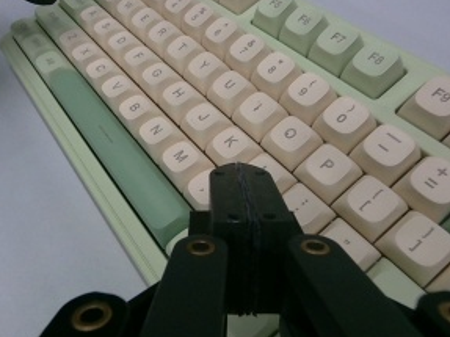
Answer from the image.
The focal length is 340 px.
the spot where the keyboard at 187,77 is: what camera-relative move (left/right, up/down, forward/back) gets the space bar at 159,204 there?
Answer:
0.9 cm to the right, then 5.8 cm up, then 3.4 cm forward
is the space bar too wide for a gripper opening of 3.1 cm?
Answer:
nope
